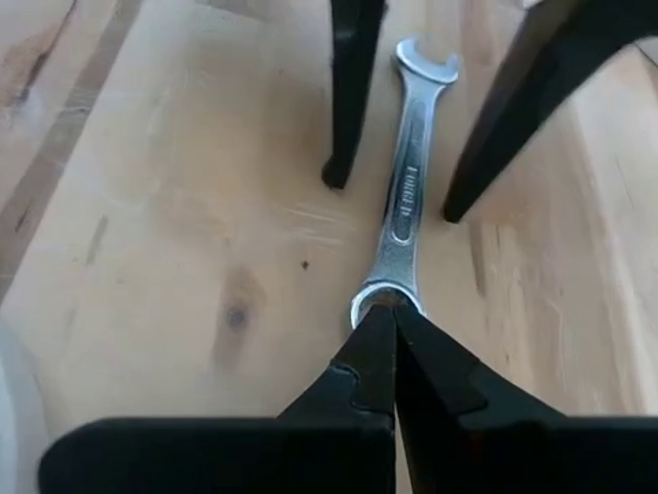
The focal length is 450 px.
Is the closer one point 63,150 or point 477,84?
point 63,150

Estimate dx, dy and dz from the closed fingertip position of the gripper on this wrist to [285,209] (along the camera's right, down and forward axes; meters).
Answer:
(-0.028, -0.031, 0.024)

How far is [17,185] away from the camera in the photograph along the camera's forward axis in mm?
118

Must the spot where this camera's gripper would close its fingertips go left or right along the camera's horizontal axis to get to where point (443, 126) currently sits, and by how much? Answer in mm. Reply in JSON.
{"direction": "right", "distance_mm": 26}

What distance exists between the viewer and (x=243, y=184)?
13.3 cm

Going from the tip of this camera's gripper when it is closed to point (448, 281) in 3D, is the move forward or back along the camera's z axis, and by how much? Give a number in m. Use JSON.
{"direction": "forward", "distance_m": 0.026}

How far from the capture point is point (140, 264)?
116 mm

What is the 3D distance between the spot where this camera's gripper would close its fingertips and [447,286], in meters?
0.033

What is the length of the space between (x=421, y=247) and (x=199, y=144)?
7.4 centimetres

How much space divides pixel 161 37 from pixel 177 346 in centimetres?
10.3

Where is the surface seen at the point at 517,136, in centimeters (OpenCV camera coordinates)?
(5.0, -2.9, 11.5)

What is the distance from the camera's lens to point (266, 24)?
0.163m

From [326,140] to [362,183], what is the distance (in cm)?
1.9

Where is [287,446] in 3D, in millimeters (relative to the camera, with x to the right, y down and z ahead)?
(-3, 16, 36)

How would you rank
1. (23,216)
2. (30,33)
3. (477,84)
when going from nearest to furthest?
(23,216)
(30,33)
(477,84)

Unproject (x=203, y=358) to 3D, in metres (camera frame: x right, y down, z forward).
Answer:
(-0.030, 0.027, 0.110)

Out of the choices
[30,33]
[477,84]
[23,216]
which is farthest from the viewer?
[477,84]

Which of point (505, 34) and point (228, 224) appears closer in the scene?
point (228, 224)

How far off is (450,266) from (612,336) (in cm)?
6.0

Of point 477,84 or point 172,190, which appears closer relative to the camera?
point 172,190

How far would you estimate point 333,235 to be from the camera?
133mm

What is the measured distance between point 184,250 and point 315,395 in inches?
2.79

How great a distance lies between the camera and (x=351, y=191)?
0.141 meters

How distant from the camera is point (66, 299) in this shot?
109mm

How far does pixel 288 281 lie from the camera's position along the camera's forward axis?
0.123 metres

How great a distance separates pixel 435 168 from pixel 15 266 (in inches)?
4.82

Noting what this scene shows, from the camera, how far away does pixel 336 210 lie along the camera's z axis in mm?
136
